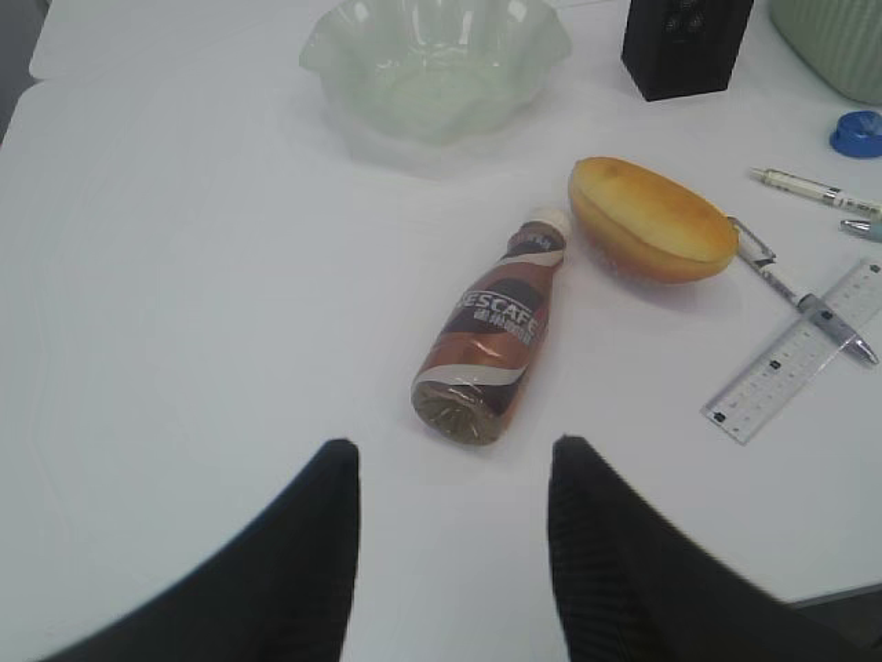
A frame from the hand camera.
the bottle width, estimated: 0.054 m
the bottle depth value: 0.367 m
